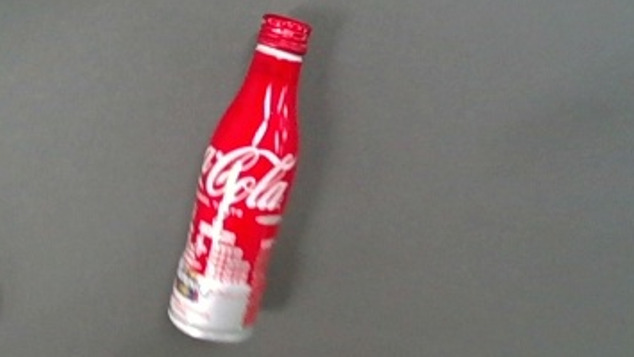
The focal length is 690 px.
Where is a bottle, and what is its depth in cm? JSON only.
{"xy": [252, 152], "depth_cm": 36.5}
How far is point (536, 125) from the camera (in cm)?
40.7
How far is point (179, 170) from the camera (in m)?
0.416
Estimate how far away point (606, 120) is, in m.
0.406
